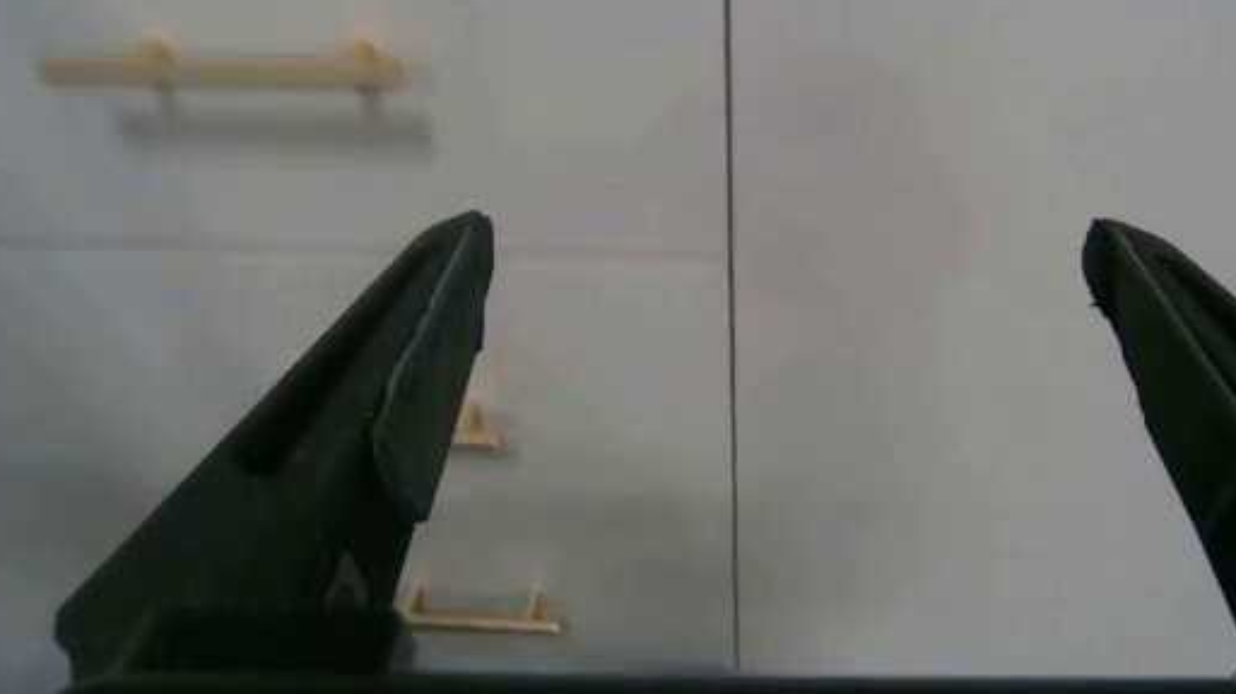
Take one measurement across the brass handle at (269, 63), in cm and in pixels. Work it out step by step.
True span: about 14.9 cm
Endpoints: (42, 61), (401, 65)
Apparent span = sqrt((401 - 42)^2 + (65 - 61)^2) = 359 px
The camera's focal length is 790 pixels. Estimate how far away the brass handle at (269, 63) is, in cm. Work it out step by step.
Distance from the camera = focal length * true span / apparent span = 790 * 14.9 / 359 = 32.8 cm
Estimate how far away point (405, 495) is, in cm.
8.9
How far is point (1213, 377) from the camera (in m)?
0.09
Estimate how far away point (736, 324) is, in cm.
42.5
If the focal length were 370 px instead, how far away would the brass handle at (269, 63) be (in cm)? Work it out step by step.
Distance from the camera = focal length * true span / apparent span = 370 * 14.9 / 359 = 15.4 cm
